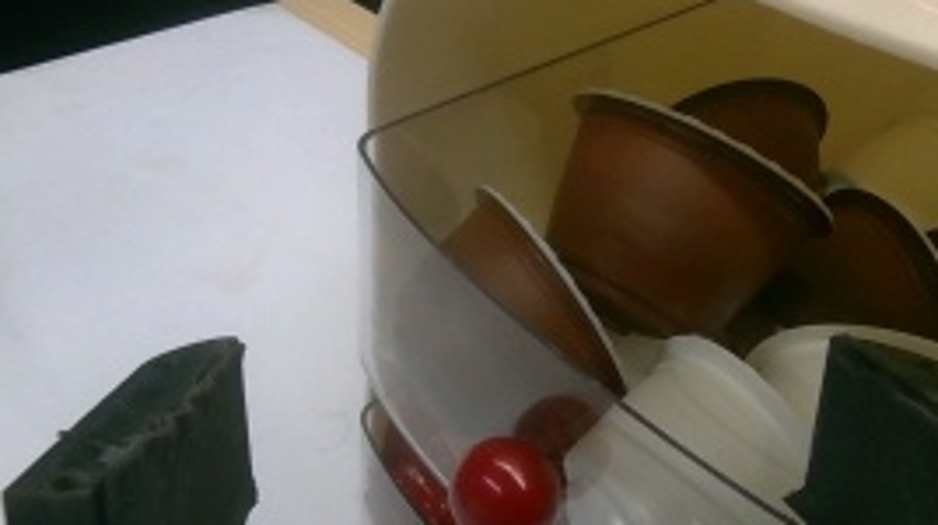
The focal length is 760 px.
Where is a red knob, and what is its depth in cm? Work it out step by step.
Pixel: (505, 491)
Edges: (453, 478), (554, 504)
Span in the image = √((554 − 453)² + (504 − 478)²) = 104 px
Physical span ≈ 1.6 cm
Depth = focal length × physical span / span in the image = 760 × 1.6 / 104 = 11.7 cm
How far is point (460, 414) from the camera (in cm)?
14.7
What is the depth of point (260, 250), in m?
0.358
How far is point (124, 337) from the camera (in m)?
0.312
